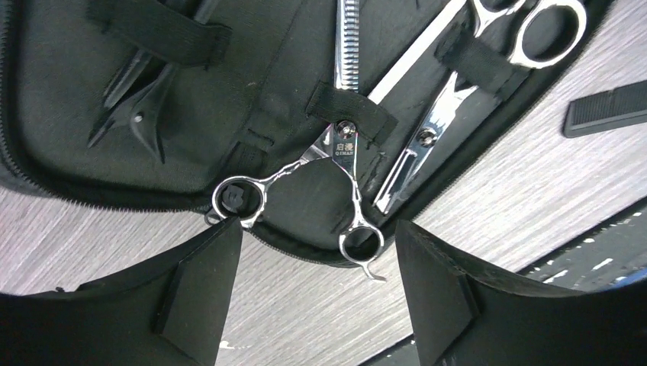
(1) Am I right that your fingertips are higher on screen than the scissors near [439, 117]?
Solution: no
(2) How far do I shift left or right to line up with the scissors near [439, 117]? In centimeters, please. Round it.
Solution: 6 cm right
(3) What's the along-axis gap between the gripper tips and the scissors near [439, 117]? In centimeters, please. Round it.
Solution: about 4 cm
